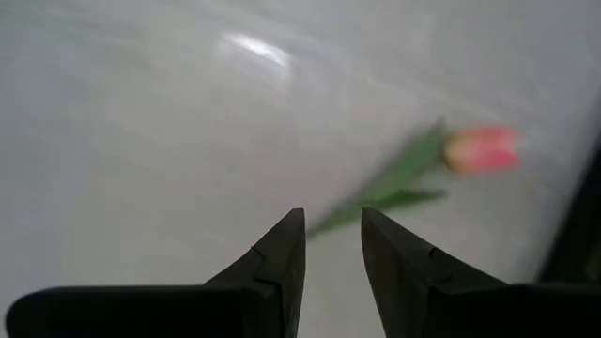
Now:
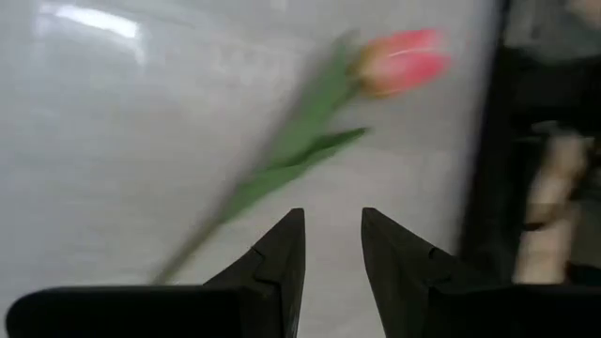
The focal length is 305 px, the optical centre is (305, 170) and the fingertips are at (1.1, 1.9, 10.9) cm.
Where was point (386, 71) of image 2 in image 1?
[465, 153]
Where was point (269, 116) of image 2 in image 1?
[368, 168]
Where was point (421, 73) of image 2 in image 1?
[496, 160]
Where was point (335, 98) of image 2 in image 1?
[421, 165]
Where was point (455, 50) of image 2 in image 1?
[534, 149]
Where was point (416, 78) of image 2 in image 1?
[489, 164]
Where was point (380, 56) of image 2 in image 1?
[462, 142]
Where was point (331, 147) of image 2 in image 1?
[412, 200]
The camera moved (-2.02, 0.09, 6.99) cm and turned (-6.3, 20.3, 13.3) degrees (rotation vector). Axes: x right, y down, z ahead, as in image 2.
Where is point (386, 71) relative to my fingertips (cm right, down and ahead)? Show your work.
Match in image 1: (465, 153)
Lens distortion: small
Corrected for the turn = (465, 153) rotated by (6.3, -20.3, -13.3) degrees = (336, 101)
Shift in x = 336 - 386 = -50 px
Pixels from centre = 336 - 305 = 31 px
Depth = (focal length · move right - pixels from centre · move ahead) / shift = (305 · (-2.02) - 31 · 6.99) / (-50) = (-616.1 - 216.69) / (-50) = -832.79 / (-50) = 16.7 cm
Right of the camera = (x - centre x) · depth / focal length = (386 - 305) · 16.7 / 305 = 4.4 cm
Down from the camera = (y - centre y) · depth / focal length = (71 - 170) · 16.7 / 305 = -5.4 cm
Offset = (right, down, depth) - fingertips = (4.4, -5.4, 16.7) - (1.1, 1.9, 10.9) = (3.3, -7.3, 5.8) cm
Would the fingertips close on that exact spot? no
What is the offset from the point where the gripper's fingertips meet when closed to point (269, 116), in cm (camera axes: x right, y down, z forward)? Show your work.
Match in image 1: (368, 168)
Lens distortion: small
Corrected for the turn = (368, 168) rotated by (6.3, -20.3, -13.3) degrees = (254, 133)
Shift in y = 133 - 116 = 17 px
Pixels from centre = 133 - 170 = -37 px
Depth = (focal length · move down - pixels from centre · move ahead) / shift = (305 · 0.09 - (-37) · 6.99) / 17 = (27.45 - (-258.63)) / 17 = 286.08 / 17 = 16.8 cm
Right of the camera = (x - centre x) · depth / focal length = (269 - 305) · 16.8 / 305 = -2.0 cm
Down from the camera = (y - centre y) · depth / focal length = (116 - 170) · 16.8 / 305 = -3.0 cm
Offset = (right, down, depth) - fingertips = (-2.0, -3.0, 16.8) - (1.1, 1.9, 10.9) = (-3.1, -4.9, 5.9) cm
Would the fingertips close on that exact spot? no
